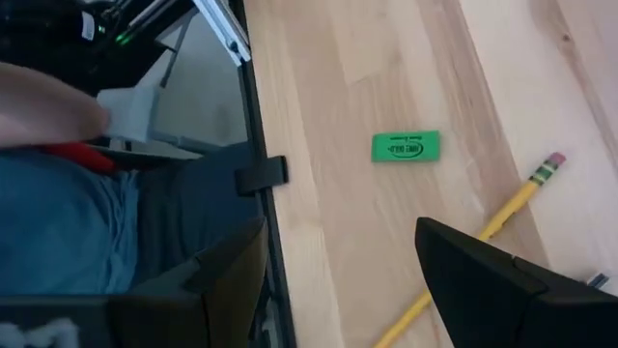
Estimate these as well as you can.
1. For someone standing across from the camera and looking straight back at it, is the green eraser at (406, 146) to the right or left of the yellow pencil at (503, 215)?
Right.
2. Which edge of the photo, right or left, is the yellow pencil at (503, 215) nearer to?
Right.
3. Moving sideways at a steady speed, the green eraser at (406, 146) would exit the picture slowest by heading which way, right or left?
Left.
